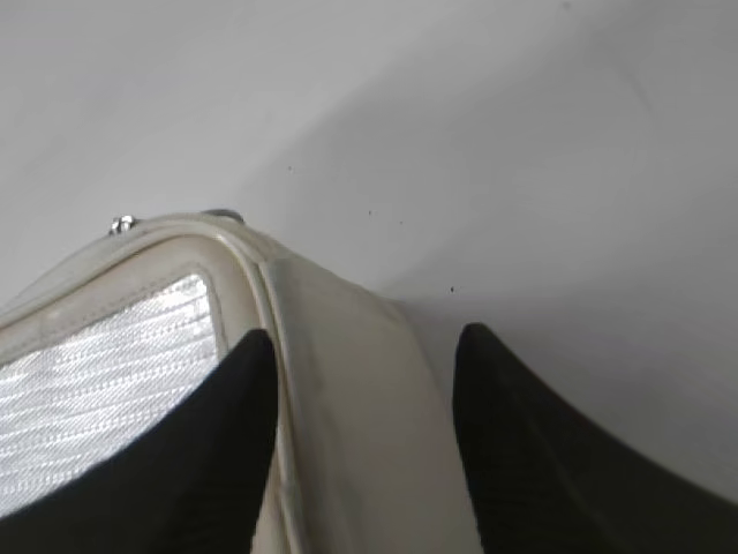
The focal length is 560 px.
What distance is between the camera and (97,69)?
0.391 m

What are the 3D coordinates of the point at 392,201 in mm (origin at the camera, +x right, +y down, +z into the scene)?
(10, -26, 274)

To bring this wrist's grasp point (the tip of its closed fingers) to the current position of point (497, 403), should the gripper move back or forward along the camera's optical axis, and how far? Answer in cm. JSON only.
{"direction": "back", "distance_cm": 3.2}

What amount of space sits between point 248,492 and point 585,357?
164mm

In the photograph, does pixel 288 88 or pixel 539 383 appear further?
pixel 288 88

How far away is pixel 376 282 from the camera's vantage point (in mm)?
265

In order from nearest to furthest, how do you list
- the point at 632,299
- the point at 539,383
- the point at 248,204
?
the point at 539,383, the point at 632,299, the point at 248,204

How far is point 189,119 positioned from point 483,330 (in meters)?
0.282

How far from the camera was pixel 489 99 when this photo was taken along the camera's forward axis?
0.260m

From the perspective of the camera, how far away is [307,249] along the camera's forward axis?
0.285 meters

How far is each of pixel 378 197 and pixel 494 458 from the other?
0.641 ft

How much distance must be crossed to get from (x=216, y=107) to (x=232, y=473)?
28.4 centimetres

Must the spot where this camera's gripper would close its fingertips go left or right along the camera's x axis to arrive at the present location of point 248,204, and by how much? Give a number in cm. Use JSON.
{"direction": "left", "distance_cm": 6.6}

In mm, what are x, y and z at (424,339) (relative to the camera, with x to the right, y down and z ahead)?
(23, 37, 249)

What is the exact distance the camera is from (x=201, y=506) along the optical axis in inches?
2.82

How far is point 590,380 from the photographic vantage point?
0.220 meters

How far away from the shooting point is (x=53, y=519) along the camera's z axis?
0.199ft

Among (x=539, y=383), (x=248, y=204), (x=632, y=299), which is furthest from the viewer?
(x=248, y=204)

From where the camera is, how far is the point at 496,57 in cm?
26.2

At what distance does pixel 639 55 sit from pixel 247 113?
20.2cm

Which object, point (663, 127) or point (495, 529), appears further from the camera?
point (663, 127)

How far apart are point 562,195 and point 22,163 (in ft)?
1.210

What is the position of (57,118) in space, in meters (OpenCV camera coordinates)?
(-0.220, -0.096, 0.399)

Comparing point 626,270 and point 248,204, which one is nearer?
point 626,270

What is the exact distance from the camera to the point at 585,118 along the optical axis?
240 mm

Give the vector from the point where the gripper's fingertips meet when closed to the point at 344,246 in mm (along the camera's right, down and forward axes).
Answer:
(-12, -30, 156)

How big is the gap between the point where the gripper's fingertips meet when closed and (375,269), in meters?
0.148
